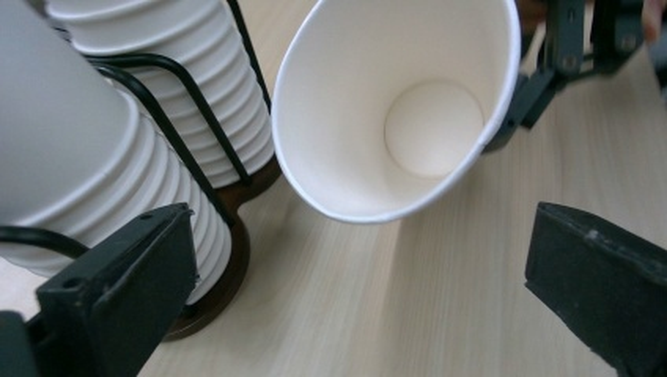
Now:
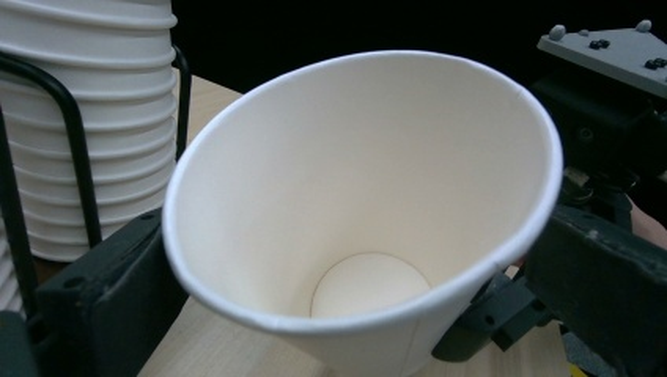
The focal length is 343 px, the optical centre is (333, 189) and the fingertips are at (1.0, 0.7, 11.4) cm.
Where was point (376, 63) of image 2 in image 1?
out of view
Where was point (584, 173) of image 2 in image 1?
out of view
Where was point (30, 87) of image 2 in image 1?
[152, 70]
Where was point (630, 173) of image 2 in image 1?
out of view
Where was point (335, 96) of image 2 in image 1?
out of view
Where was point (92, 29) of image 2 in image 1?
[167, 3]
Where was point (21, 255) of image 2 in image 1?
[208, 190]
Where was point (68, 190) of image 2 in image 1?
[206, 135]
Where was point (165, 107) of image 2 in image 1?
[235, 40]
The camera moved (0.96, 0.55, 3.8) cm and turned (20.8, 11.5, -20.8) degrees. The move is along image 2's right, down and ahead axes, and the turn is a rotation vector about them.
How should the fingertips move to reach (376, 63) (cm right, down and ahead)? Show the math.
In image 1: out of view, so can't triangulate
Depth by eye: about 10.5 cm
Right of the camera = (x - centre x) * depth / focal length = (376 - 333) * 10.5 / 343 = 1.3 cm
Down from the camera = (y - centre y) * depth / focal length = (63 - 189) * 10.5 / 343 = -3.9 cm
From the fingertips = (right, down, depth) - fingertips = (1.3, -3.9, 10.5) - (1.0, 0.7, 11.4) = (0.3, -4.6, -0.9) cm
Between the fingers? no
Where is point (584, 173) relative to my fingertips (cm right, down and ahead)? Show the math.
In image 1: out of view, so can't triangulate
Depth by eye: about 15.4 cm
Right of the camera = (x - centre x) * depth / focal length = (584 - 333) * 15.4 / 343 = 11.3 cm
Down from the camera = (y - centre y) * depth / focal length = (173 - 189) * 15.4 / 343 = -0.7 cm
From the fingertips = (right, down, depth) - fingertips = (11.3, -0.7, 15.4) - (1.0, 0.7, 11.4) = (10.3, -1.4, 4.0) cm
Between the fingers? no
